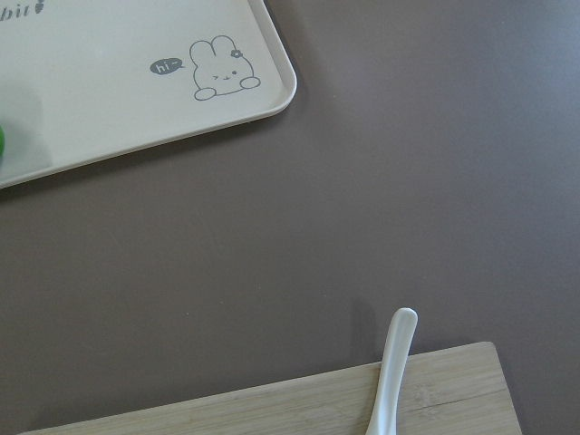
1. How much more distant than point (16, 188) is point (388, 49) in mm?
76 millimetres.
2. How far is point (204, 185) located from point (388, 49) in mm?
217 millimetres.
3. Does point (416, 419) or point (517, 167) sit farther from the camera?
Point (517, 167).
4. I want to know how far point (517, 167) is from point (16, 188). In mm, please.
411 millimetres.
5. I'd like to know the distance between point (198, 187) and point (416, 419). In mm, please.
229 millimetres.
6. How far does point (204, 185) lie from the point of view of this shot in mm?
336 millimetres.
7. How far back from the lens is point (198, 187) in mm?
335 millimetres.
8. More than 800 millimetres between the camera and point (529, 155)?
No.
